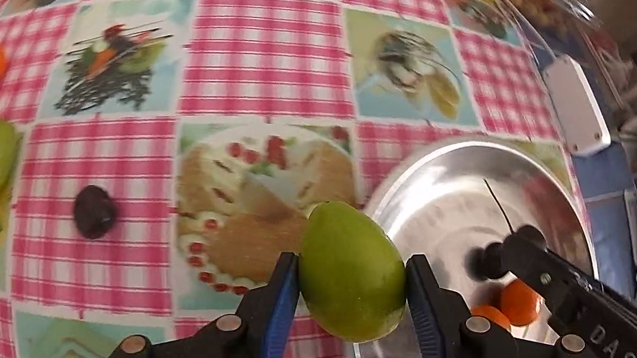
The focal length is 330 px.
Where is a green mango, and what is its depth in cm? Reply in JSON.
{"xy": [352, 270], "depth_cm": 10.4}
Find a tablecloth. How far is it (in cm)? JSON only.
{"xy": [263, 45], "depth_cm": 23.0}
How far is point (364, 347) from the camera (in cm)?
16.7
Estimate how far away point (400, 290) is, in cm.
10.9
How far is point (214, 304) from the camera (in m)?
0.161
